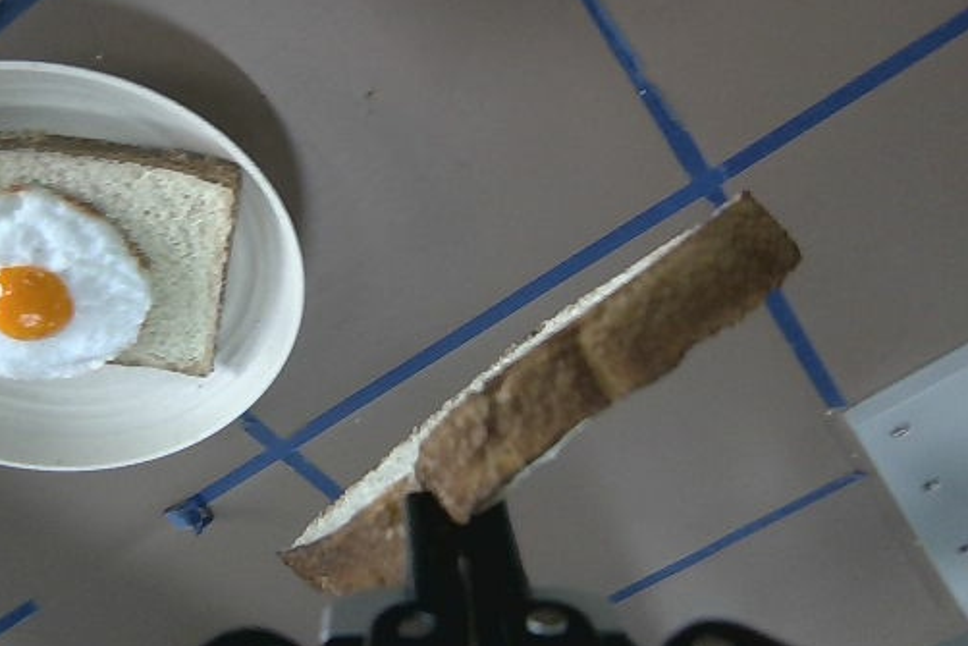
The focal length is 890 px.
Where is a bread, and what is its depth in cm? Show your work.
Location: (625, 332)
Edge pixels: (503, 357), (566, 437)
Span in pixels = sqrt((566 - 503)^2 + (437 - 357)^2) = 102 px
True span ≈ 1.7 cm
Depth = focal length * true span / span in pixels = 890 * 1.7 / 102 = 14.8 cm
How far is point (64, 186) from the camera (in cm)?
34.0
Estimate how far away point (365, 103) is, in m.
0.356
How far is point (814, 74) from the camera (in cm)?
37.5
